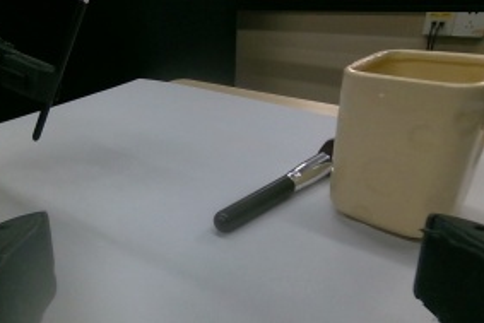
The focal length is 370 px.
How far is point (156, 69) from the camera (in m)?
1.134
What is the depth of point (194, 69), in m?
1.270
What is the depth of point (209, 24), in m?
1.274
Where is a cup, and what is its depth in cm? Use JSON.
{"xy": [419, 101], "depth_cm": 20.8}
